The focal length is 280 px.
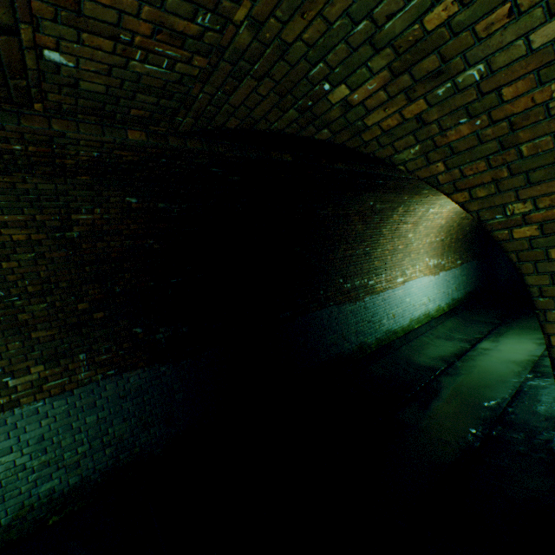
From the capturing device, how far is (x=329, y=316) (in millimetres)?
7191

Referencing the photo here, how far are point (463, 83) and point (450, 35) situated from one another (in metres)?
0.27

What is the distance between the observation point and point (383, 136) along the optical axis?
1.98m

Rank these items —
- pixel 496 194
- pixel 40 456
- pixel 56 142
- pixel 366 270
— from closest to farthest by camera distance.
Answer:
pixel 496 194 < pixel 56 142 < pixel 40 456 < pixel 366 270

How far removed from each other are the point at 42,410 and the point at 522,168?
5677mm

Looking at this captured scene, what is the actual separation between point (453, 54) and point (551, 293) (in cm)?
171

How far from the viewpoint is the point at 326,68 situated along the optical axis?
1.67m

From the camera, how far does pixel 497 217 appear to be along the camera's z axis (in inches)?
77.9

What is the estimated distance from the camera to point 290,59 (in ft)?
5.39

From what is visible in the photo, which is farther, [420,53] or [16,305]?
[16,305]

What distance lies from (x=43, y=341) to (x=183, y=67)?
3.93 meters

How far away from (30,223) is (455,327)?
39.9ft

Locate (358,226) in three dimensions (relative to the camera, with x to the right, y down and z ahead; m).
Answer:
(2.06, -1.29, 7.04)

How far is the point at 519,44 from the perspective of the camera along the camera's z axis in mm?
1325

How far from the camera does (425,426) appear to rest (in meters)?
5.49

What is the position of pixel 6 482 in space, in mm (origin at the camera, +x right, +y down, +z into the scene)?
(-3418, 2587, 3500)

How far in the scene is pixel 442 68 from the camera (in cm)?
151

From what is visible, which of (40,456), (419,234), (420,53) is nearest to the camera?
(420,53)

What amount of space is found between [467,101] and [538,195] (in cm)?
76

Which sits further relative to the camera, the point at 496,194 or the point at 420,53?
the point at 496,194

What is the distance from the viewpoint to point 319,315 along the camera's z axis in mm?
6969

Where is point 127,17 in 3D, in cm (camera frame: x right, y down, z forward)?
(-72, -124, 133)

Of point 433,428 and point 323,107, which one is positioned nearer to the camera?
point 323,107
